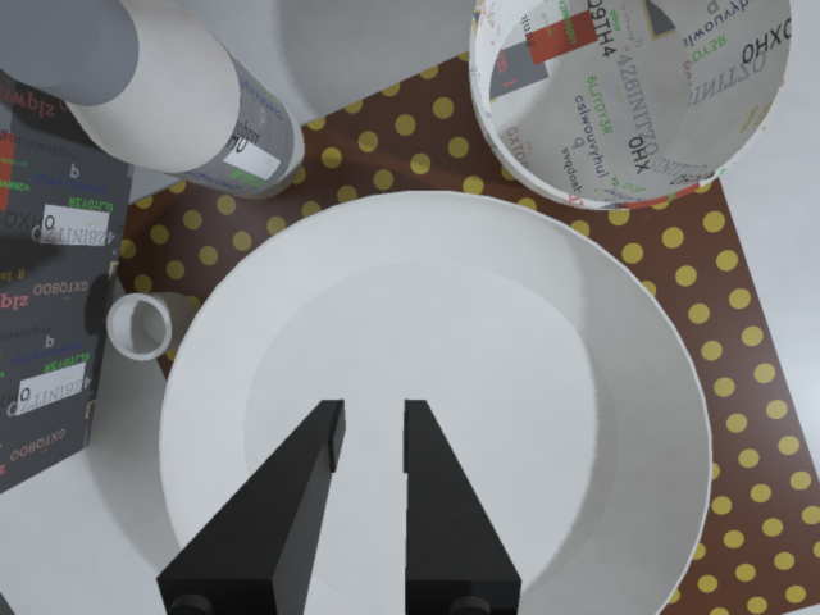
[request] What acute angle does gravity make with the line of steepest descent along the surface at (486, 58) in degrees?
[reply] 19°
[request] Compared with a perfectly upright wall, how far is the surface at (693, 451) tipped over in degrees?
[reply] 33°
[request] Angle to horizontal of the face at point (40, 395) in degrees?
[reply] 90°
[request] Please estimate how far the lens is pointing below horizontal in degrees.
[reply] 82°
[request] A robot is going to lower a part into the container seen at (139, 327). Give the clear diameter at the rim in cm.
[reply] 2.7 cm
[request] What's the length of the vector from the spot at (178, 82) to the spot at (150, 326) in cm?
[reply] 14.4 cm
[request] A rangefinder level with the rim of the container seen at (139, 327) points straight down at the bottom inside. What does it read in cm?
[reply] 2.0 cm
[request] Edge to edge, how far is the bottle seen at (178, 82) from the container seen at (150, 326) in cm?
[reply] 5.9 cm
